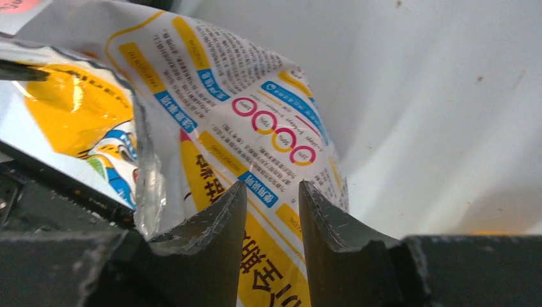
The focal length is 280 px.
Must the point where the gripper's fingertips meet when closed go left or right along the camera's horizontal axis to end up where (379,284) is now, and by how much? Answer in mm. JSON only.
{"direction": "right", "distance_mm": 18}

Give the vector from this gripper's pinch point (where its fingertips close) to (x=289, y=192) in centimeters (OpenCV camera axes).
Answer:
(1.0, 0.5, 1.7)

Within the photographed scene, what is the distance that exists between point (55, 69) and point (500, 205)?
18.90 inches

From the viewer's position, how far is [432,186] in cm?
36.3

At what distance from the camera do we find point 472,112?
34.5 centimetres

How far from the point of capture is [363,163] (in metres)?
0.363

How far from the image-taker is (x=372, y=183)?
0.366 m

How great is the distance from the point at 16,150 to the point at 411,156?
0.540 m

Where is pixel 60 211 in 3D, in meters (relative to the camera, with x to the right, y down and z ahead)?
(-0.302, 0.080, 0.386)

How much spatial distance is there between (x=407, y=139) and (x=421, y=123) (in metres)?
0.026

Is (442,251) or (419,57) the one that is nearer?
(442,251)

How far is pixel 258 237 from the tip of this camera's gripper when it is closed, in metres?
0.031

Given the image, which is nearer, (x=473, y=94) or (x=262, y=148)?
(x=262, y=148)

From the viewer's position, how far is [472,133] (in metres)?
0.349

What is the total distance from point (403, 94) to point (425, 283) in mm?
358

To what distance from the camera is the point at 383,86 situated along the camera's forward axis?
1.133 feet

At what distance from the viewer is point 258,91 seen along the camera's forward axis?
19.1 cm

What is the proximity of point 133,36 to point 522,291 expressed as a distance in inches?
7.09

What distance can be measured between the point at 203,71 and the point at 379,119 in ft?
0.831

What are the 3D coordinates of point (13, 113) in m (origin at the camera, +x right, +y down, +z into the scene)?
(-0.355, -0.056, 0.372)

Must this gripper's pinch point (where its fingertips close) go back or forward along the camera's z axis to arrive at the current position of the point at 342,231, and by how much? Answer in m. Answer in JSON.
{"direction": "back", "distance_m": 0.068}

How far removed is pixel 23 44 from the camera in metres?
0.118

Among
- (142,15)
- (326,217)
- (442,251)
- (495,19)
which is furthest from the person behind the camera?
(495,19)

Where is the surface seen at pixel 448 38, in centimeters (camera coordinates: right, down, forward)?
(21.4, -14.2, 33.3)

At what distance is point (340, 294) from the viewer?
0.208 ft

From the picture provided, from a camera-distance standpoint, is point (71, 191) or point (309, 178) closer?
point (309, 178)

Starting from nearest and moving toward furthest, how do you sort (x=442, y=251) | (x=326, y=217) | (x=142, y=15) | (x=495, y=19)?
(x=442, y=251), (x=326, y=217), (x=142, y=15), (x=495, y=19)
